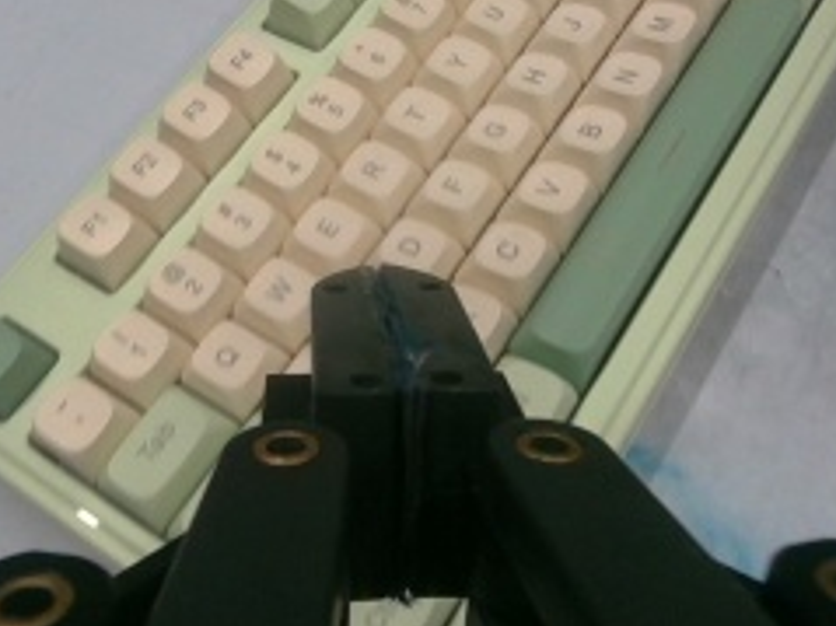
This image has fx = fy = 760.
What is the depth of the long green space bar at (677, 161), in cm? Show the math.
Real span ≈ 1.6 cm
Edges: (645, 141), (707, 180)
Apparent span = √((707 − 645)² + (180 − 141)²) = 73 px
Depth = focal length × real span / apparent span = 760 × 1.6 / 73 = 16.7 cm
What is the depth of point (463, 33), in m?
0.193
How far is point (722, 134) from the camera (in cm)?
16.9
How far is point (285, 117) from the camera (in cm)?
19.0
